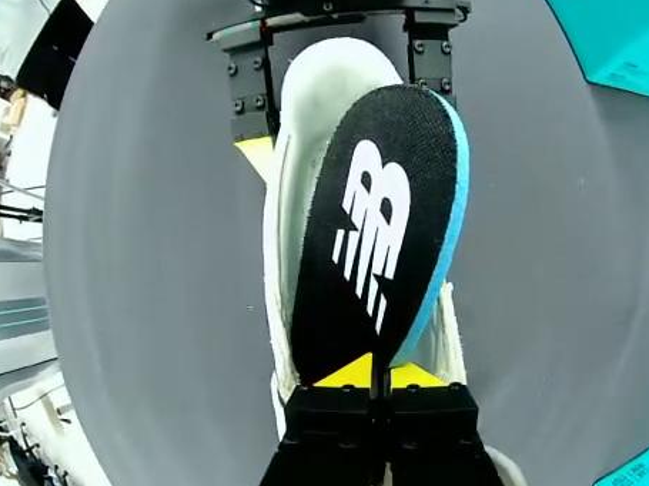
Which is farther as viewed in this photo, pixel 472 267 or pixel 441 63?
pixel 472 267

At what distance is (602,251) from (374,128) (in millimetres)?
213

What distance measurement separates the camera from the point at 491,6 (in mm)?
181

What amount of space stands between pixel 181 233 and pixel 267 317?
9.7 centimetres

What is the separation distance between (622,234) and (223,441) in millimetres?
389

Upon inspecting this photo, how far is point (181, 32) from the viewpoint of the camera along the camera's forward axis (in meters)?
0.243

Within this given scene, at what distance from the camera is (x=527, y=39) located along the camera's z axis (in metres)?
0.174

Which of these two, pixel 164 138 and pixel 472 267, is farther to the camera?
pixel 164 138

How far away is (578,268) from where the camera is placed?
6.44 inches

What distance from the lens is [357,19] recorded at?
12.5 centimetres

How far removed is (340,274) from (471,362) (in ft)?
0.454

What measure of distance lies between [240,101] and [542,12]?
299mm

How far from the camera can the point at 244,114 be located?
0.140 metres

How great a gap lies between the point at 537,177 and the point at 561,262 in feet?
0.219

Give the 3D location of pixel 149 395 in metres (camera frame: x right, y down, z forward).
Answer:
(-0.181, 0.145, 0.231)

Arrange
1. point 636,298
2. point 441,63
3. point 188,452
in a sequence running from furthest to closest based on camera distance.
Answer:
point 188,452 > point 636,298 > point 441,63

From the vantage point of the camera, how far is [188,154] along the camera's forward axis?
0.226 m

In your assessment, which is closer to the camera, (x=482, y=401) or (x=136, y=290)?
(x=482, y=401)

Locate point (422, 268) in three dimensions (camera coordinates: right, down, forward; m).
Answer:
(0.026, 0.007, 0.077)

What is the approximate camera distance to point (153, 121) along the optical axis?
0.238m

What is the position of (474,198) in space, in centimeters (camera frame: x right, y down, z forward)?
(10.0, -3.1, 18.2)

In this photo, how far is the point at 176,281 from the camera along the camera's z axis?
224mm

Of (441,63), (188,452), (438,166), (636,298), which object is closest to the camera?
(438,166)
